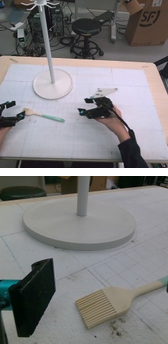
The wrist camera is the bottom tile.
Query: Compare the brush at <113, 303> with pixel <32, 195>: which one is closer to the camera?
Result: The brush at <113, 303>
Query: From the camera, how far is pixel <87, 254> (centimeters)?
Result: Approximately 21.5 centimeters
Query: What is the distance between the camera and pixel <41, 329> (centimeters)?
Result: Approximately 12.8 centimeters
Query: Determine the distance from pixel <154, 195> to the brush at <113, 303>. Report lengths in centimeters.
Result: Approximately 50.0 centimeters
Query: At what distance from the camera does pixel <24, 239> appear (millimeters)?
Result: Approximately 236 millimeters
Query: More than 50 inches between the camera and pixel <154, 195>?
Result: Nope
